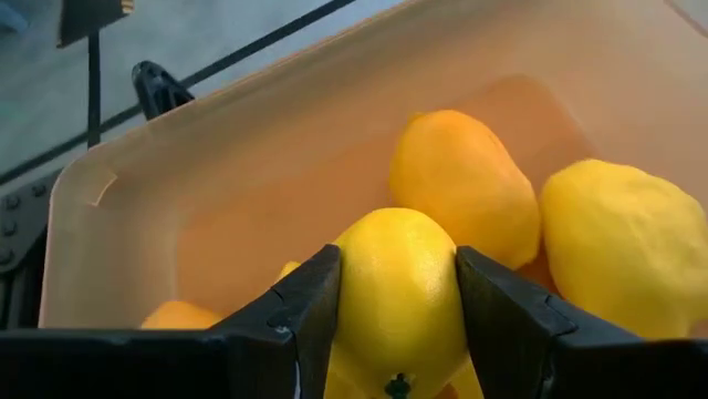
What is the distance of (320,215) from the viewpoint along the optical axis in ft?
0.655

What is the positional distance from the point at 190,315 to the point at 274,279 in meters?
0.043

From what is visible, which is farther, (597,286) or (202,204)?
(202,204)

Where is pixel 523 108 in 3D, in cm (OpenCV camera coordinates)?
(9.2, -5.2, 19.6)

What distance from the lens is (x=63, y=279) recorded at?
0.163 m

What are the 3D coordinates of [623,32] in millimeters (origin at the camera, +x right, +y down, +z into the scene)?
(149, -95, 198)

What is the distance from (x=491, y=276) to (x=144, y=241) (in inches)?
7.93

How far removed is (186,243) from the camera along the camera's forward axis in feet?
0.702

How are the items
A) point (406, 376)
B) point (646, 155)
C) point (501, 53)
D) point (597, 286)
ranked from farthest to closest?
1. point (501, 53)
2. point (646, 155)
3. point (597, 286)
4. point (406, 376)

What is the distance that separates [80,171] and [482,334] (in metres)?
0.201

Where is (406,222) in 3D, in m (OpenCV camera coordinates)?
(0.014, 0.006, 0.105)

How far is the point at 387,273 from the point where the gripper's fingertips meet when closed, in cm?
1.7

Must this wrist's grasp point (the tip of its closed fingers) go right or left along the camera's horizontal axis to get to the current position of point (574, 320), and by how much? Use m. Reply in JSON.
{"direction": "right", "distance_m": 0.028}

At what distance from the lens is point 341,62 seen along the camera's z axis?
17.6 centimetres

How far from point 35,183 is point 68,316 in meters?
0.133

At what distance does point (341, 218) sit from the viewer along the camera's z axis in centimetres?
19.5

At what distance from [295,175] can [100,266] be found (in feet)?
0.365

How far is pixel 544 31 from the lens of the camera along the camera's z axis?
21.2 cm

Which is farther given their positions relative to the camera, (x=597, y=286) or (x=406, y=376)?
(x=597, y=286)

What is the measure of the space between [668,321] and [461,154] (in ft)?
0.274

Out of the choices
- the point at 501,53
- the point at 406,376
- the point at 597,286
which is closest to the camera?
the point at 406,376

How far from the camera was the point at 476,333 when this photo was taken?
0.087m

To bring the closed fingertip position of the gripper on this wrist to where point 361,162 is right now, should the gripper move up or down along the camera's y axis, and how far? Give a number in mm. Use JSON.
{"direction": "up", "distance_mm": 42}

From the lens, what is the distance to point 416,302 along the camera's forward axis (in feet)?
0.293

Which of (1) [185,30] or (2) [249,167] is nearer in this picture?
(2) [249,167]

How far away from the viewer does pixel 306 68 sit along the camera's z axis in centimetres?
17.4

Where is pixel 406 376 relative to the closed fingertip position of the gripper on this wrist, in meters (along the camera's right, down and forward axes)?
(0.002, 0.023, -0.023)
